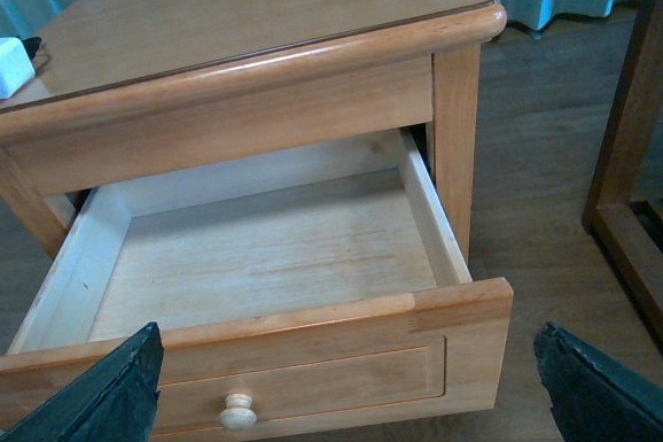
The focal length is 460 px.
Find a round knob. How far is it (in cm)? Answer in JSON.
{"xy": [238, 418], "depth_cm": 30.3}
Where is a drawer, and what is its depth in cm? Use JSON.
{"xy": [301, 278], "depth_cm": 44.0}
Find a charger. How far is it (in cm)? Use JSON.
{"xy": [0, 66], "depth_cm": 38.7}
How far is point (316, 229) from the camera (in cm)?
48.9
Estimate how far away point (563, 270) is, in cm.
74.6
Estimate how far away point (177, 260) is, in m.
0.499
